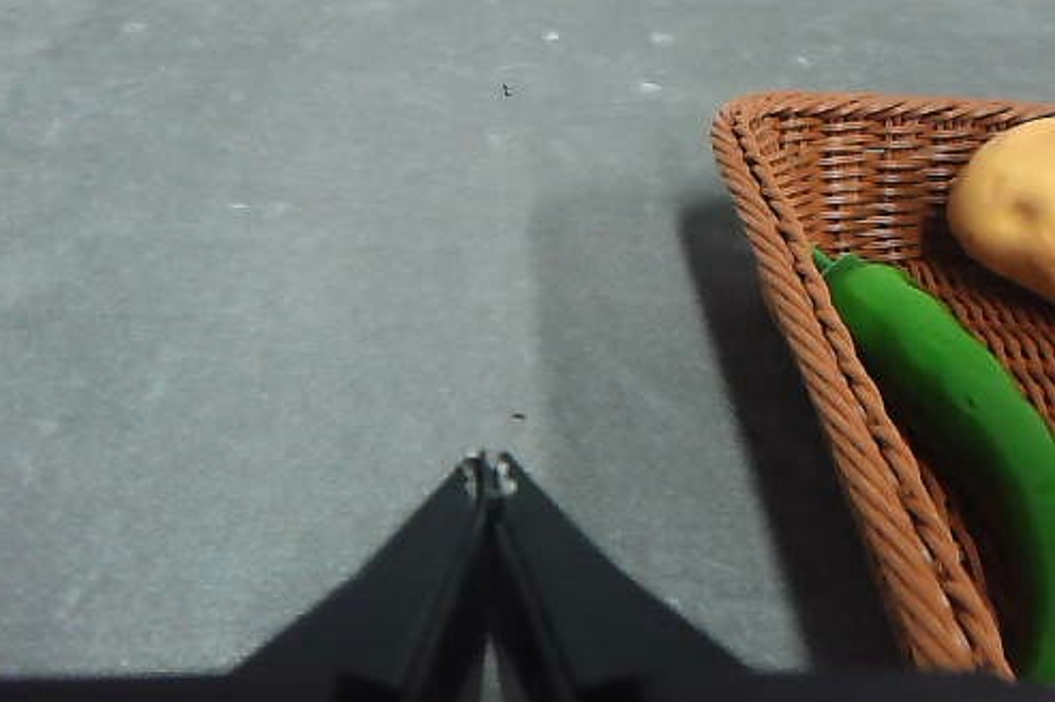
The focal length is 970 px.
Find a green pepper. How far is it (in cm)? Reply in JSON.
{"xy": [940, 379], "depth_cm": 26.9}
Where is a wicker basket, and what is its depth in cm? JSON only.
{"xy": [837, 172], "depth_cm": 36.7}
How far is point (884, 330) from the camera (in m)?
0.285
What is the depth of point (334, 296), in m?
0.353
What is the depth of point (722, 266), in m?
0.380
